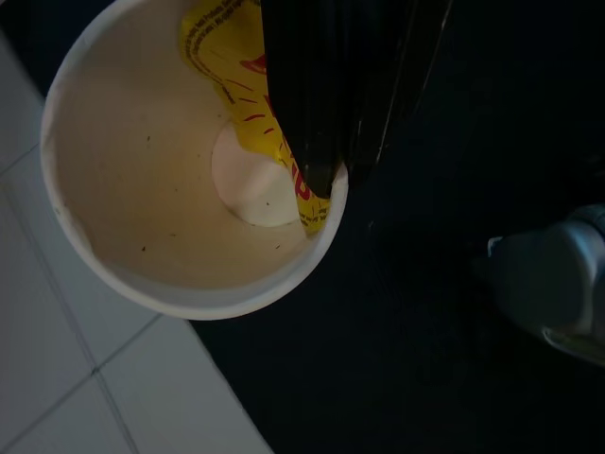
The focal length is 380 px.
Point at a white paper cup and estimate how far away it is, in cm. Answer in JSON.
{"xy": [133, 122], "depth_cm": 11.4}
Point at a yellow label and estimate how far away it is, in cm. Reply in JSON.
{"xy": [221, 30], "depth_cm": 9.2}
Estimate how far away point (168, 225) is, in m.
0.129
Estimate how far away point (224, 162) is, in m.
0.162
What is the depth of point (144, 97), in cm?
11.2
